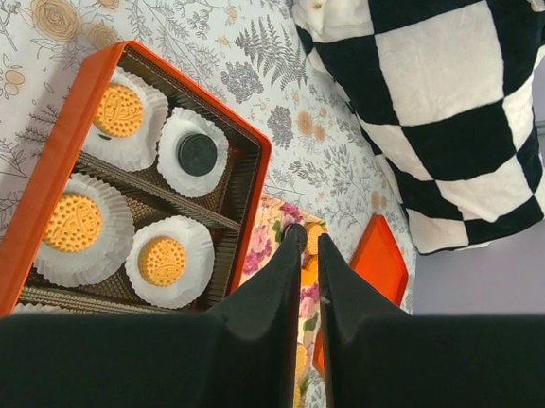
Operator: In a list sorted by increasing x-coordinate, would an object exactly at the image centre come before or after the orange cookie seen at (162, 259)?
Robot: after
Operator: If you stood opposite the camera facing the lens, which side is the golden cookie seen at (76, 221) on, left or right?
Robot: right
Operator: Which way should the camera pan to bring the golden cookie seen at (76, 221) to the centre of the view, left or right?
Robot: left
